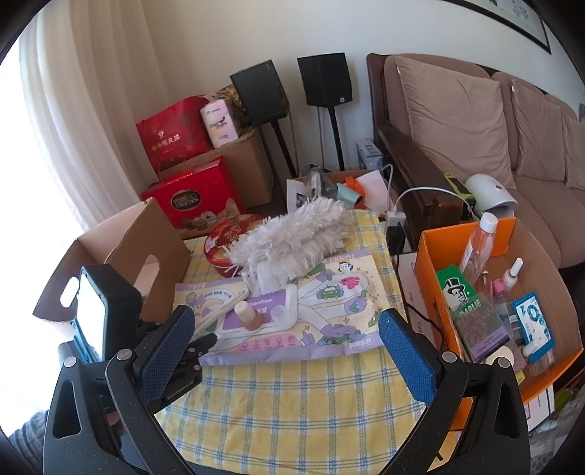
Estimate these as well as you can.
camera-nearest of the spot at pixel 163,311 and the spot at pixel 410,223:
spot at pixel 163,311
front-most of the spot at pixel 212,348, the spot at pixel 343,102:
spot at pixel 212,348
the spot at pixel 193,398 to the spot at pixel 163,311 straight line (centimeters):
14.8
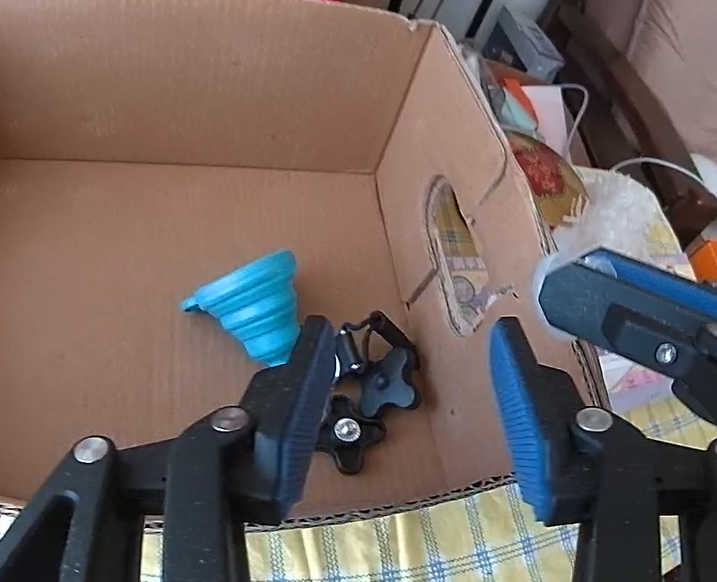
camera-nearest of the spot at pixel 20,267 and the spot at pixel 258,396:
spot at pixel 258,396
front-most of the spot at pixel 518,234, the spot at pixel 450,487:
spot at pixel 518,234
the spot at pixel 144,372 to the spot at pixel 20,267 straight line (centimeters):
11.4
